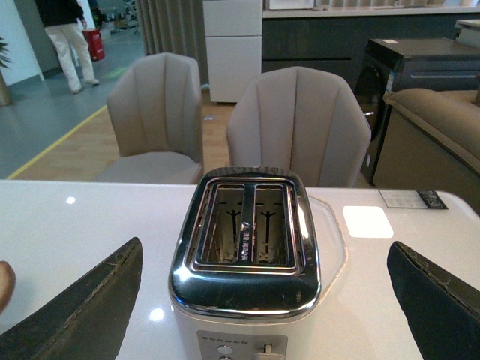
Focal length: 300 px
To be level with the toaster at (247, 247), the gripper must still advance 16.7 cm.
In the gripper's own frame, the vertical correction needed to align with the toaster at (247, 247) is 15.1 cm down.
